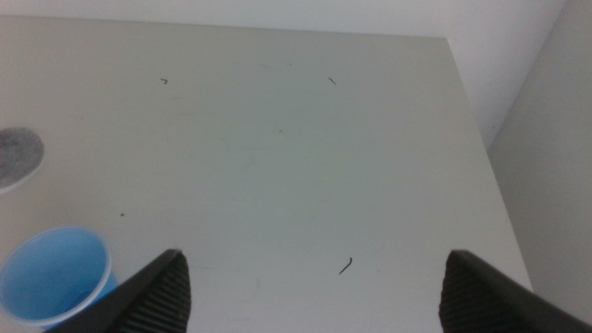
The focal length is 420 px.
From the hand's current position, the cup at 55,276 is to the left.
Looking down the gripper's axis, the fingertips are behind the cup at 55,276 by 0.164 metres.
